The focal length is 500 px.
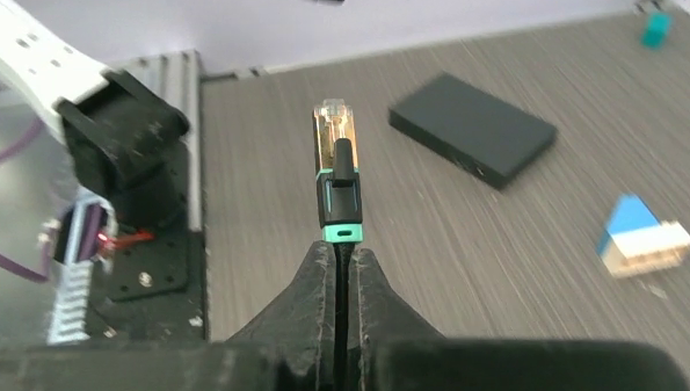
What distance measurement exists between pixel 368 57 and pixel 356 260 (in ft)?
1.977

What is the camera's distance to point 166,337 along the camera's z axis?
41.7 centimetres

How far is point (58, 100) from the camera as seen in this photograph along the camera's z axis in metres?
0.393

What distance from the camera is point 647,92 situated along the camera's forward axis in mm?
601

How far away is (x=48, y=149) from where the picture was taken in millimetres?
597

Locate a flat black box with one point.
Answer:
[472, 130]

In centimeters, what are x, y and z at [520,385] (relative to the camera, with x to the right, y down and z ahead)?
(1.1, 1.2, 3.2)

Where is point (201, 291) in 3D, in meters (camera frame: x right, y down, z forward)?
(-0.127, 0.085, 0.444)

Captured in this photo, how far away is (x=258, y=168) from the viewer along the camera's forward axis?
55.2 cm

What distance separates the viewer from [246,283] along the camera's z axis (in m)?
0.450

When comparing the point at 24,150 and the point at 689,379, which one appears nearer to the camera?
the point at 689,379

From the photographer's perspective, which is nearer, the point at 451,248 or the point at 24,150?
the point at 451,248

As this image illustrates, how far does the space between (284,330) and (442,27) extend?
2.504ft

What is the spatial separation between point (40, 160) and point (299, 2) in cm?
38.9

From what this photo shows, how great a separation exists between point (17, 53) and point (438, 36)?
0.576 m

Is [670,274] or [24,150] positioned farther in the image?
[24,150]

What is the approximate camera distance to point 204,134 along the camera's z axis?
1.966 ft

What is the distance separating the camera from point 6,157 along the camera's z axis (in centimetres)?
59.1
